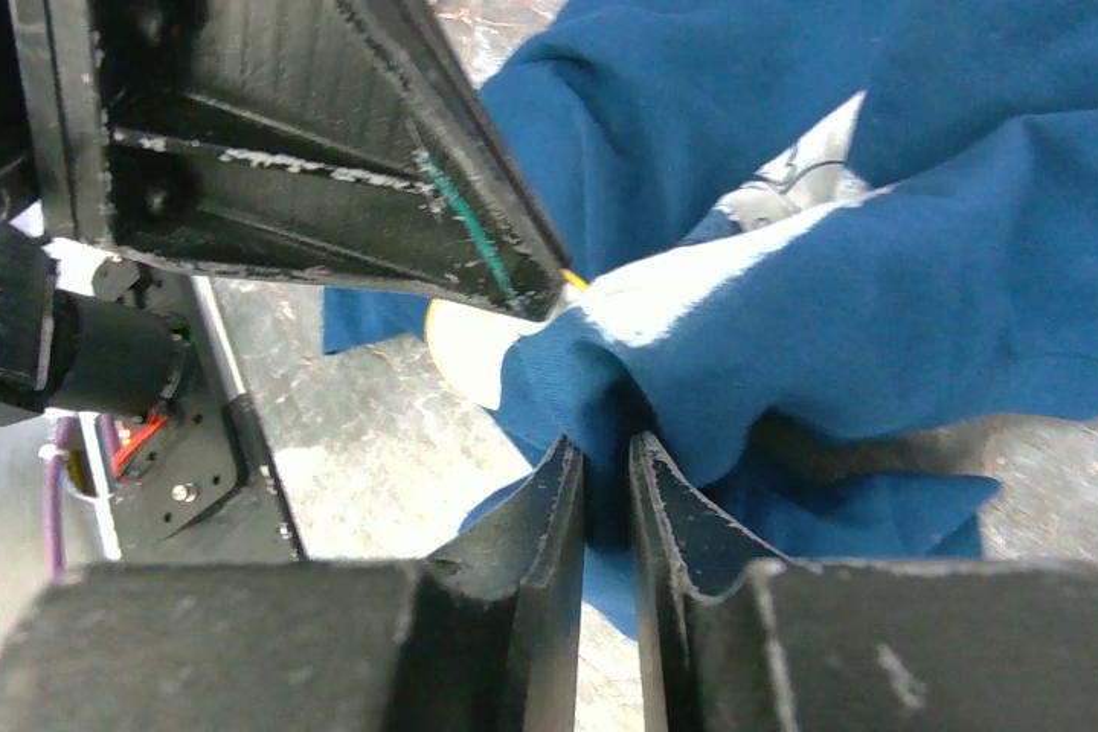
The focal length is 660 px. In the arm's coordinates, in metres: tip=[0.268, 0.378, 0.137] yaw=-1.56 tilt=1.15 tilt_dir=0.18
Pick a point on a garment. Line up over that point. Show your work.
Garment: at (1033, 282)
Going straight down, the gripper lands at: (607, 442)
Gap right in the picture ≈ 0.107 m
Gap up in the picture ≈ 0.053 m
Picture right, in the arm's axes = (cos(yaw), sin(yaw)) = (cos(-1.56), sin(-1.56)) = (0.011, -1.000)
Picture up, in the arm's axes = (-sin(yaw), cos(yaw)) = (1.000, 0.011)
Move = gap right * picture right + gap up * picture up = 0.107 * (0.011, -1.000) + 0.053 * (1.000, 0.011) = (0.054, -0.106) m
Target = tip + move = (0.268, 0.378) + (0.054, -0.106) = (0.322, 0.272) m
Length of the move = sqrt(0.054^2 + (-0.106)^2) = 0.119 m
Lined up to begin with (within 0.02 m)? 0.119 >= 0.02, so no
